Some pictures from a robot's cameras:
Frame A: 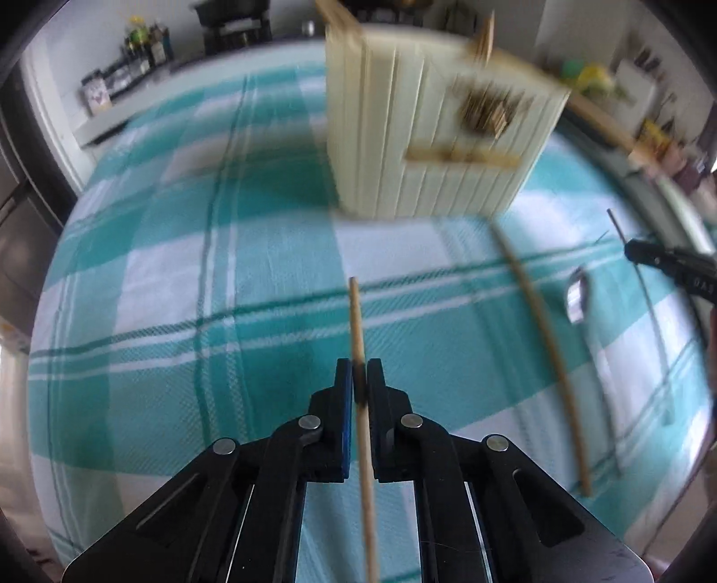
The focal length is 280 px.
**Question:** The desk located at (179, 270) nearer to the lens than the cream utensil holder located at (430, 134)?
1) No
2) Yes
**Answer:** 1)

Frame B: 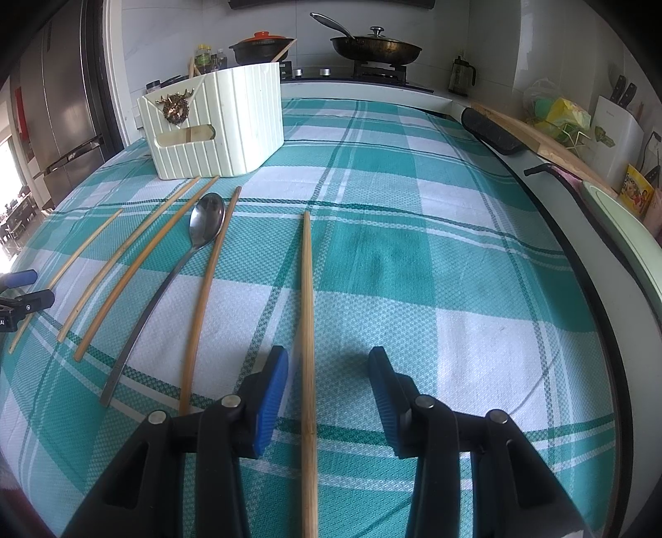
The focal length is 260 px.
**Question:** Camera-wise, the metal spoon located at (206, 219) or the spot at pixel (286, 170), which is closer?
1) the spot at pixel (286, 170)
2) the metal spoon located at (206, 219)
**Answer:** 2)

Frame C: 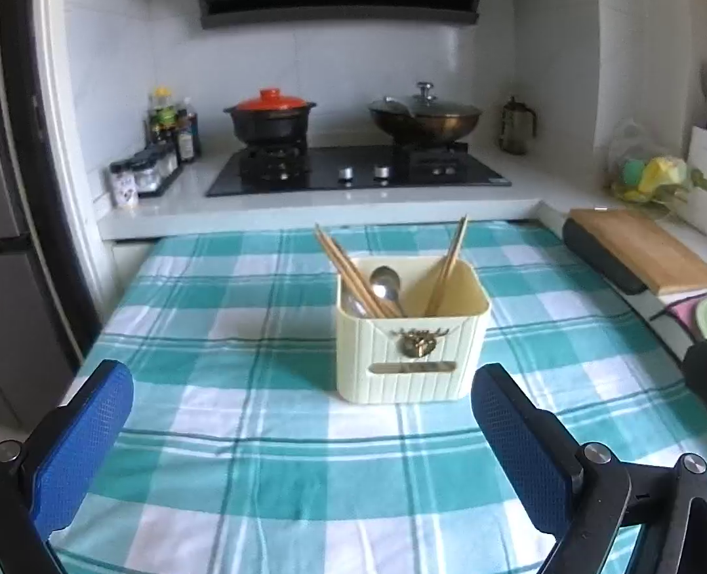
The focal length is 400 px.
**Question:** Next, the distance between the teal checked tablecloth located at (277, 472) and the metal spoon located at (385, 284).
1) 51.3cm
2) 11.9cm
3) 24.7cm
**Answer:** 3)

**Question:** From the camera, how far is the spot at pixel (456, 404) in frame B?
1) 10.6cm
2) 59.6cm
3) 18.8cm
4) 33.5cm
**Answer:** 1)

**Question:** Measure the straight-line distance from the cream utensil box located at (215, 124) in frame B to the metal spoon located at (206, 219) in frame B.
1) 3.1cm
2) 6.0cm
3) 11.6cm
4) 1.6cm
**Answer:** 3)

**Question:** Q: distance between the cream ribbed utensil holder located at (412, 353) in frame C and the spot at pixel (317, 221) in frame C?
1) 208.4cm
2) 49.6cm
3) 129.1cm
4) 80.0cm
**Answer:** 2)

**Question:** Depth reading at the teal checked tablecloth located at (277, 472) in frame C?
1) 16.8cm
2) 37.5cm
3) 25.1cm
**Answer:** 2)

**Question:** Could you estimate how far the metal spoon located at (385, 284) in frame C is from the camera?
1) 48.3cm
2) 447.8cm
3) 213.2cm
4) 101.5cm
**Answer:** 1)

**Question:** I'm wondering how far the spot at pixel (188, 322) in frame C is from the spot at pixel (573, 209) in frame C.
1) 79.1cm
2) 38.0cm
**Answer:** 1)

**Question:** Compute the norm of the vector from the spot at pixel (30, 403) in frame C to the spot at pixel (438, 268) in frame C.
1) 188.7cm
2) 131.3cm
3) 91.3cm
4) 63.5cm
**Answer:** 2)

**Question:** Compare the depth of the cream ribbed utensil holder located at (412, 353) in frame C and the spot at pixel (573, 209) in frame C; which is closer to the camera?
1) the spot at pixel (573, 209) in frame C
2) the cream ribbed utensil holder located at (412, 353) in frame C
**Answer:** 2)

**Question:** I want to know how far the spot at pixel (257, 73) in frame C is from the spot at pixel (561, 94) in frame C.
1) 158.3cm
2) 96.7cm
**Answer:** 2)

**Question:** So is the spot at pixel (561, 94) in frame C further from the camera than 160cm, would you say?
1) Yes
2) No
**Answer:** 2)

